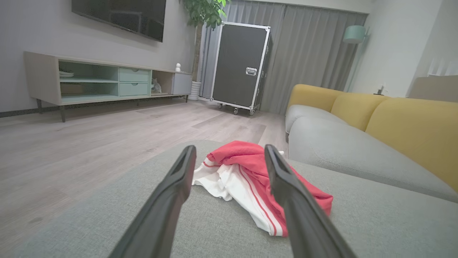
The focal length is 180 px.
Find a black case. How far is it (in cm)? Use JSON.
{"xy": [242, 67], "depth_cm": 259.6}
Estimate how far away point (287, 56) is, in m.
3.396
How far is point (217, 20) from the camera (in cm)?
287.4
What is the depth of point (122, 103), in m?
2.239
